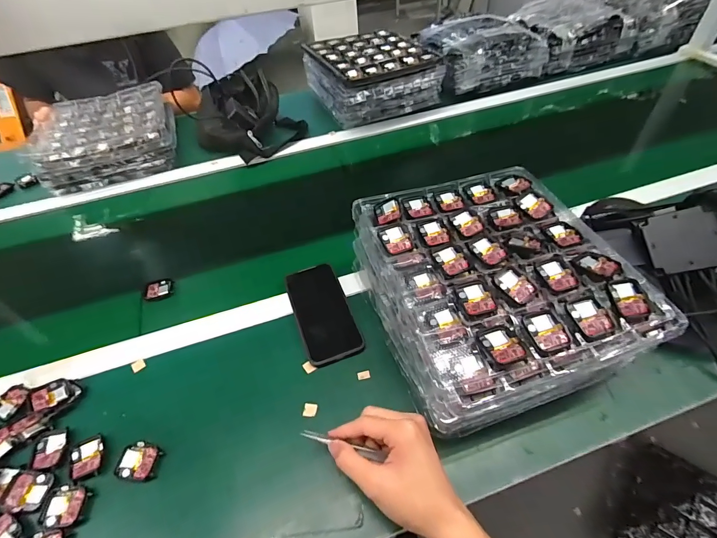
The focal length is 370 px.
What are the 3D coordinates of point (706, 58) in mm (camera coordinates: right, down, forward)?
(942, -569, 1011)

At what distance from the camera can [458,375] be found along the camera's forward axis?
0.359 m

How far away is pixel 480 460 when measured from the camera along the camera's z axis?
1.340 feet

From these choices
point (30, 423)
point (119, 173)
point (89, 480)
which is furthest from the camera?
point (119, 173)

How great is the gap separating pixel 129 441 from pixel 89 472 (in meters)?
0.047

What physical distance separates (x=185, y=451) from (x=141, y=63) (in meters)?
1.130

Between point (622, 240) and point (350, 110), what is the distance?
2.010 feet

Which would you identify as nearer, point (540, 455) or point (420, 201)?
point (540, 455)

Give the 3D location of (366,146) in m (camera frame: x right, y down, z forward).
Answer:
(0.021, -0.310, 0.940)

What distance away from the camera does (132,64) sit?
107.8 cm

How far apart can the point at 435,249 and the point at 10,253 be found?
1.196 meters

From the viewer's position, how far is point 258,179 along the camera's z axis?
34.40 inches

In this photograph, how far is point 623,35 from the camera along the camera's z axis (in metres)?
1.041

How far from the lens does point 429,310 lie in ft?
1.344

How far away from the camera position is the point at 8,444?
0.441m

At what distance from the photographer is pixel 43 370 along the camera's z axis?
524 mm

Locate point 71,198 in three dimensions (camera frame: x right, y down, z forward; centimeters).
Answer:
(-61.8, -15.2, 80.3)

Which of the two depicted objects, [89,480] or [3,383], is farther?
[3,383]

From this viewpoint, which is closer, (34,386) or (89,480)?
(89,480)

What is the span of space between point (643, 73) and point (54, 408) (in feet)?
5.659

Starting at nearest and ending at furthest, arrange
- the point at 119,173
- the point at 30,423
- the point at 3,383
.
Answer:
1. the point at 30,423
2. the point at 3,383
3. the point at 119,173

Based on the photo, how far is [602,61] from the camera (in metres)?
1.076

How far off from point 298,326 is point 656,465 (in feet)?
3.473
